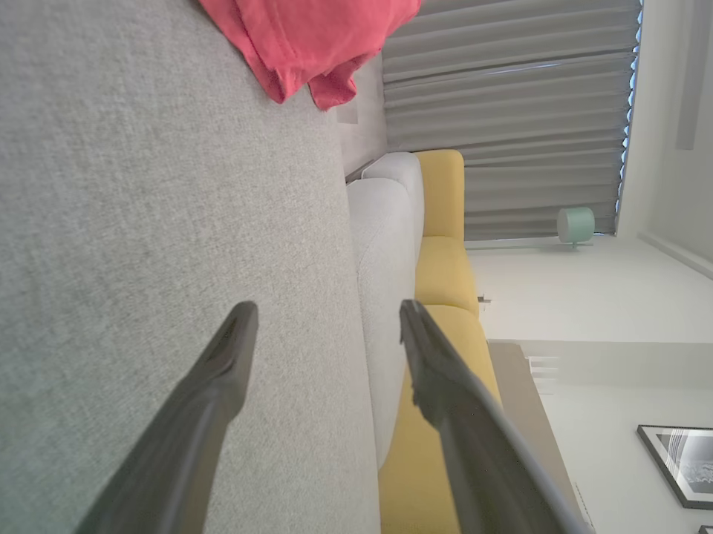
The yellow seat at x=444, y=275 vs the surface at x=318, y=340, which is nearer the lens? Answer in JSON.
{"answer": "surface at x=318, y=340"}
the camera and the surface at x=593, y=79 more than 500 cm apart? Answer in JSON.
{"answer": false}
